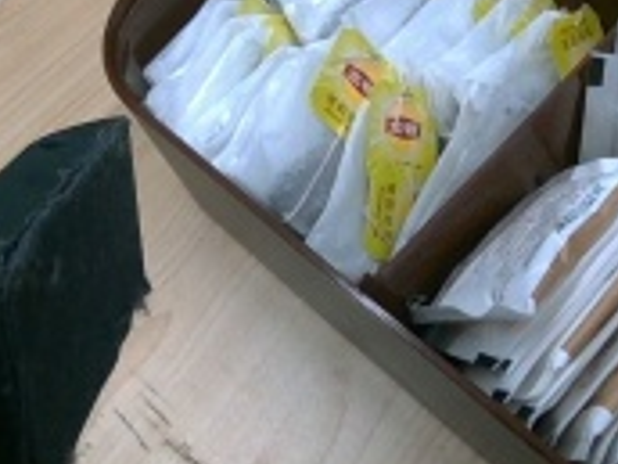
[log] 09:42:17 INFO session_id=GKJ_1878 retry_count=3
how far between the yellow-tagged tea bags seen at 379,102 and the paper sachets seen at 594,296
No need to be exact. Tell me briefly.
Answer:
0.08 meters
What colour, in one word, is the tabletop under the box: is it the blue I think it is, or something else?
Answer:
Beige
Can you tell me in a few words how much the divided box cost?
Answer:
Can't tell from the photo.
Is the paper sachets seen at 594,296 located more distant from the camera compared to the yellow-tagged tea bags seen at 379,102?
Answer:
No
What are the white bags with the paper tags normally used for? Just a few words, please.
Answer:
Brewing tea
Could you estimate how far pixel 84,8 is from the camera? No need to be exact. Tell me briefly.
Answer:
I'd estimate 0.34 meters.
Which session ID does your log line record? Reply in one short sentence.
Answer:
The session ID is GKJ_1878.
